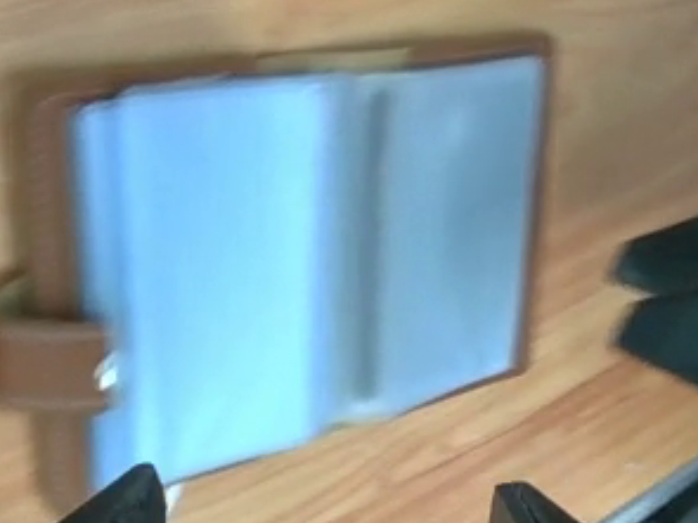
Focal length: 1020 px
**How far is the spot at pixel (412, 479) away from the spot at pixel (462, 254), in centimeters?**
approx. 7.9 centimeters

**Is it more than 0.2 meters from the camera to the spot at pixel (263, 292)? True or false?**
true

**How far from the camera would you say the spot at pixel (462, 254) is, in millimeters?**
approx. 285 millimeters

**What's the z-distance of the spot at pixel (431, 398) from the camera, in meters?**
approx. 0.299 meters

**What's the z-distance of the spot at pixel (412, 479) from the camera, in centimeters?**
approx. 31.9 centimeters

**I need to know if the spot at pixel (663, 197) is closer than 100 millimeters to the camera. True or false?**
false

